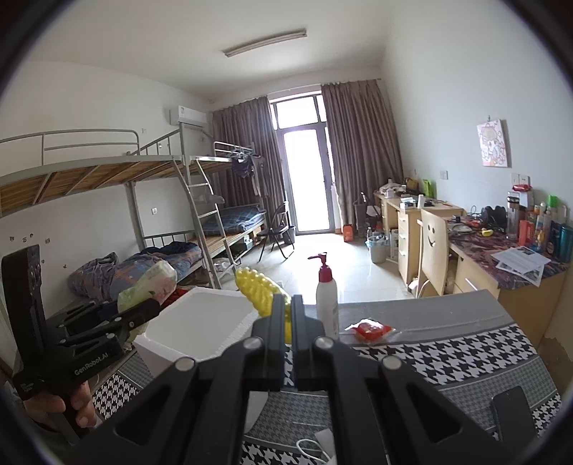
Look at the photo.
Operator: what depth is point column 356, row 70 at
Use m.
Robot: approximately 2.8 m
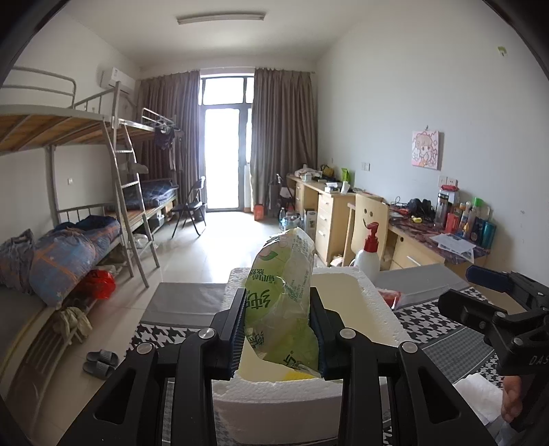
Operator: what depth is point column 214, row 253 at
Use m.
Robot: approximately 2.3 m
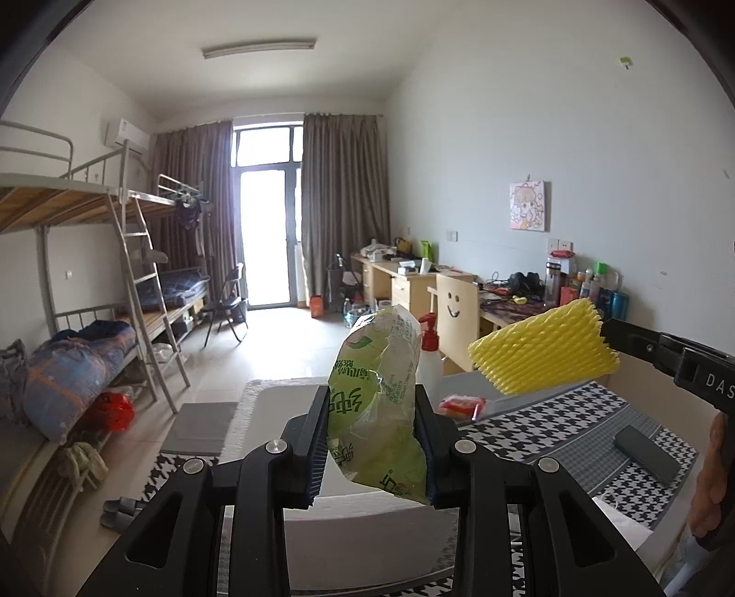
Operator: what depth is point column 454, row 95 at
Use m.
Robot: approximately 1.8 m
